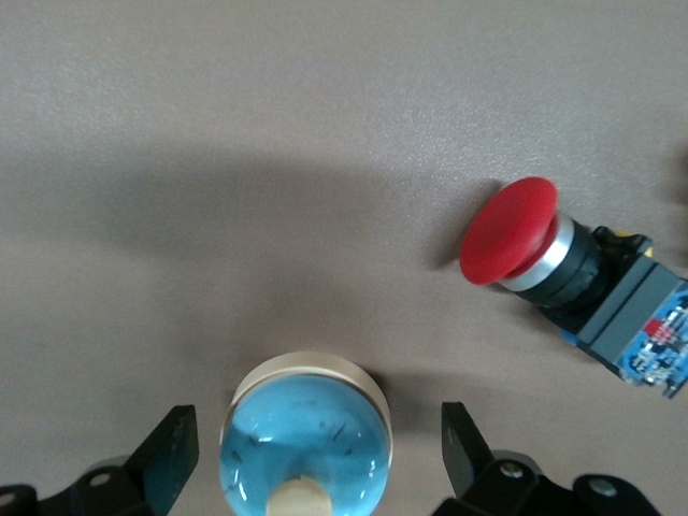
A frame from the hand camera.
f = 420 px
Input: From which side of the photo should a sideways-moving cover start so that the bell at (306, 453) stays visible longer than the red button at (511, 231), left or right? Return JSON.
Output: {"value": "right"}
Input: Which way, right or left, should a helper shove the red button at (511, 231), as seen by the camera, so the gap between it and the gripper grows? Return JSON.
Output: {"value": "right"}
